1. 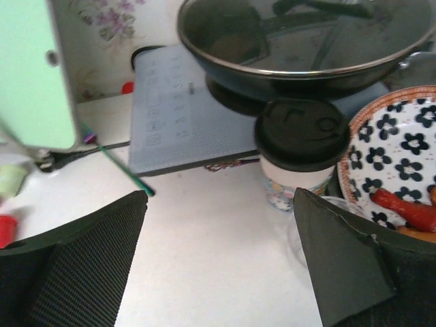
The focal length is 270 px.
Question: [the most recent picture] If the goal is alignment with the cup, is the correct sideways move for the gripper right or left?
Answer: Right.

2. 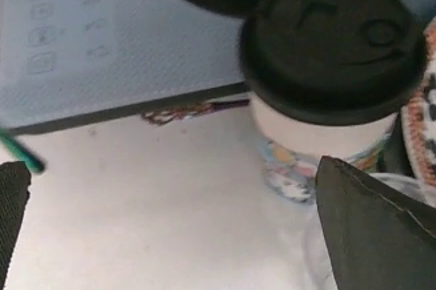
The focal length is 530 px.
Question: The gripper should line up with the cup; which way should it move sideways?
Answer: Right.

